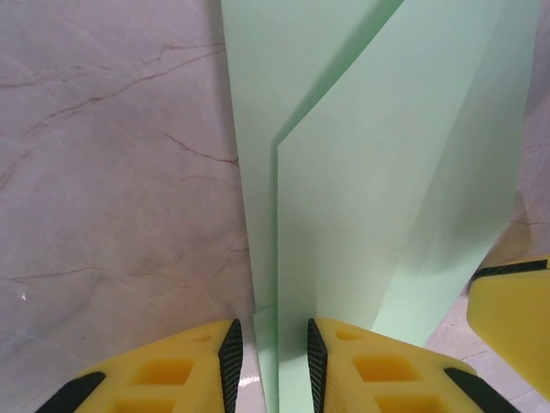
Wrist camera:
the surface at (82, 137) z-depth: 7 centimetres
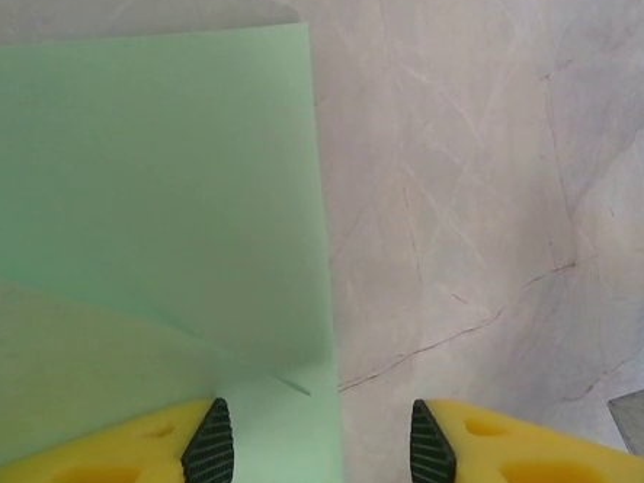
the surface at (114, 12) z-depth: 7 centimetres
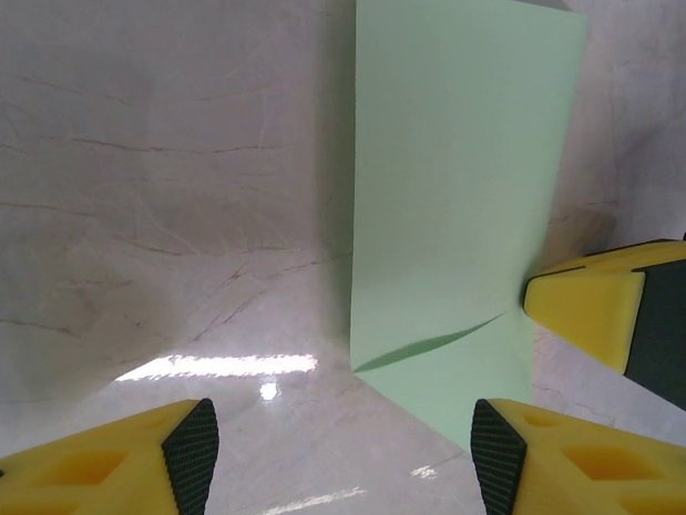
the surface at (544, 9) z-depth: 14 centimetres
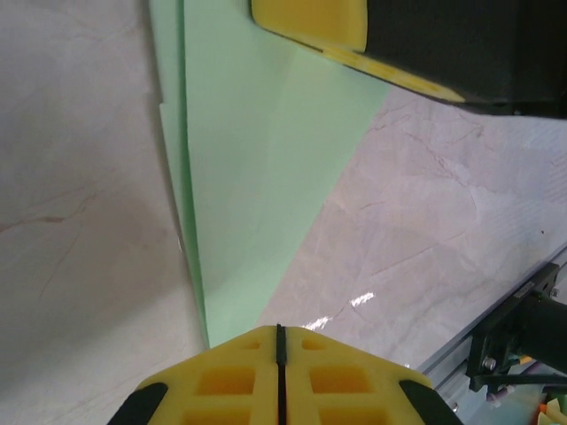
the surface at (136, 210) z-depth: 9 centimetres
